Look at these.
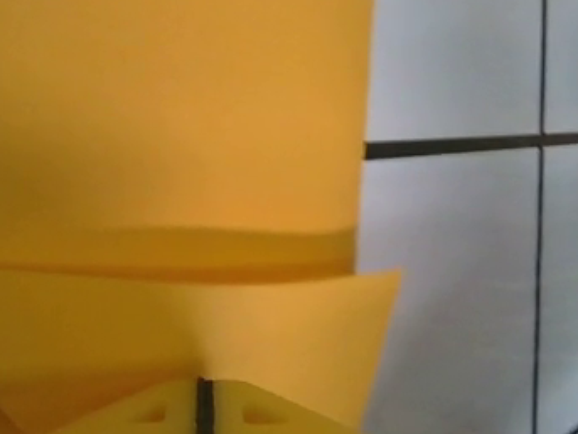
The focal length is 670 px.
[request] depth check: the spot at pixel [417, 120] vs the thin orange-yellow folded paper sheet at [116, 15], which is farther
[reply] the spot at pixel [417, 120]
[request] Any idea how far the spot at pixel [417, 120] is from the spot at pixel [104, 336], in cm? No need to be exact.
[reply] around 9 cm
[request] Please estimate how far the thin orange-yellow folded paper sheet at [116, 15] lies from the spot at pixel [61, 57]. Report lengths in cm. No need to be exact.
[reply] around 1 cm
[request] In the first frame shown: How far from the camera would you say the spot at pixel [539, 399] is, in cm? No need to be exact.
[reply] around 22 cm
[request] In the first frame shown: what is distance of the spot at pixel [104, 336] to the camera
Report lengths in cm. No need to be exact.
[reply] around 10 cm
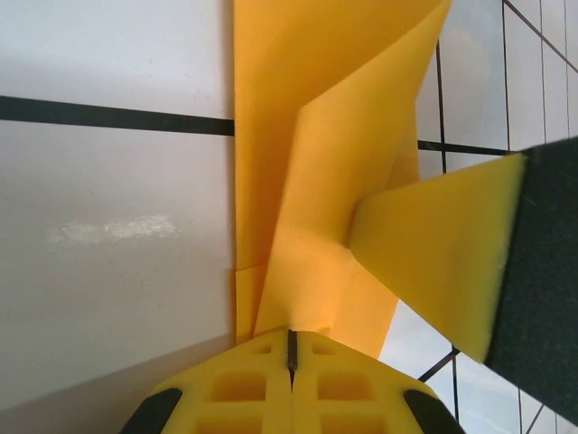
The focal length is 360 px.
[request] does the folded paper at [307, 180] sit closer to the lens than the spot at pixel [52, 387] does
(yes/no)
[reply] no
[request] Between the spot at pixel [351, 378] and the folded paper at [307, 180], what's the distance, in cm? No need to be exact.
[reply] around 4 cm
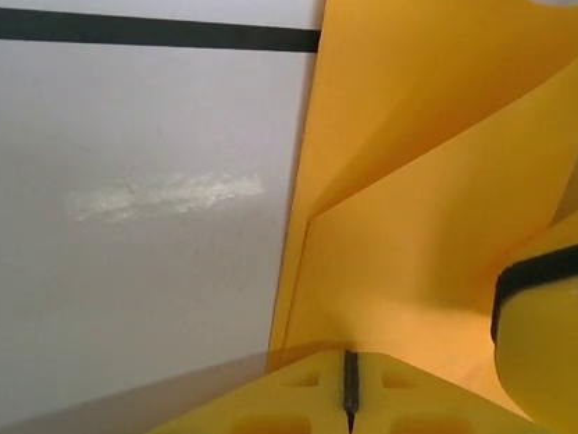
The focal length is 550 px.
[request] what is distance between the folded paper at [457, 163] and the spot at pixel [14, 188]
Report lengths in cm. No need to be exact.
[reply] around 7 cm
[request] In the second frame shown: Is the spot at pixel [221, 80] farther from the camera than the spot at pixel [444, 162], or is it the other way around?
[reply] the spot at pixel [444, 162]
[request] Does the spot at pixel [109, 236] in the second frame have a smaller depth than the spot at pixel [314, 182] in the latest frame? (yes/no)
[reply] yes
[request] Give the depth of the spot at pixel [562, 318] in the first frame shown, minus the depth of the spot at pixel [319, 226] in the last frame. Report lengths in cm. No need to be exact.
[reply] 14 cm
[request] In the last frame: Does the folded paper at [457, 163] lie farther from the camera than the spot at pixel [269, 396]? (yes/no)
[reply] yes
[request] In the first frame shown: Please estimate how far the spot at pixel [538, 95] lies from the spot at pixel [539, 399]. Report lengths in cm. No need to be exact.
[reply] around 9 cm
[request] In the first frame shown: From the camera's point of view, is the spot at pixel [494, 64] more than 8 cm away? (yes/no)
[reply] yes
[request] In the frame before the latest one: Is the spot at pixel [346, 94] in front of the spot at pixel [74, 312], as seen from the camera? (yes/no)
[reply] no
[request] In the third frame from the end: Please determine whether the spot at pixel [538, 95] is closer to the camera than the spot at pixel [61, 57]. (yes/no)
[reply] no
